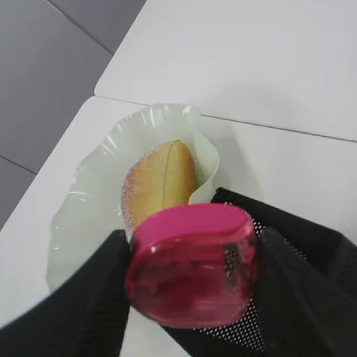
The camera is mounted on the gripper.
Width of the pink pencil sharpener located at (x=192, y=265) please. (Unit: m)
Around 0.036 m across.
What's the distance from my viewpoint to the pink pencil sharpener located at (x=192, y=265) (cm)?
It's about 10.4 cm away.
